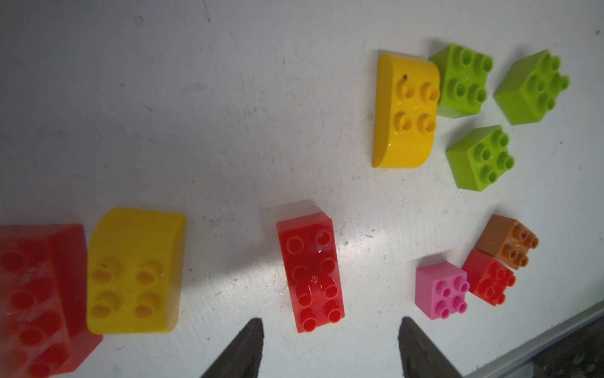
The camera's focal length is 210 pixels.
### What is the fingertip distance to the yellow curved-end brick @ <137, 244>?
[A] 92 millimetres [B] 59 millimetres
[A]

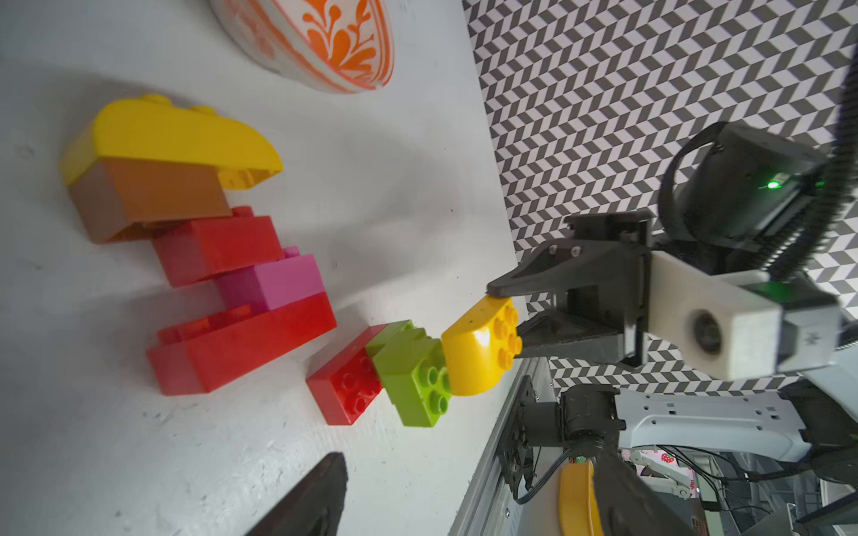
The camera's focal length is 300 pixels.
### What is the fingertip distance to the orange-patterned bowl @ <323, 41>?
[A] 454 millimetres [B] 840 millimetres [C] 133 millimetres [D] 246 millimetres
[D]

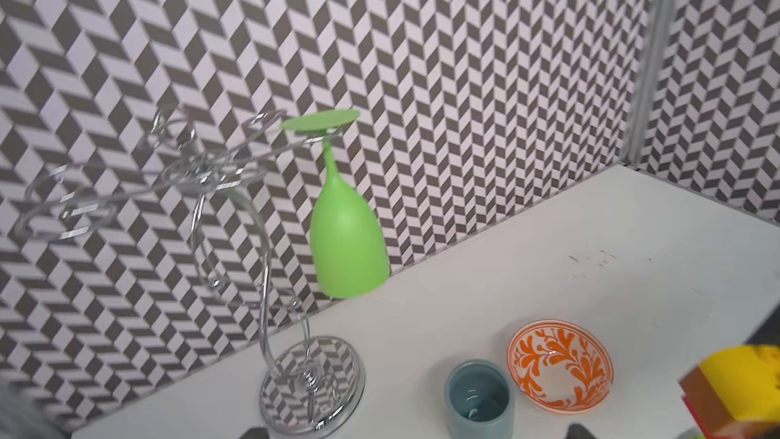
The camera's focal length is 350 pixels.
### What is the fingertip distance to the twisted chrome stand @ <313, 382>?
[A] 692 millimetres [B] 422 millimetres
[B]

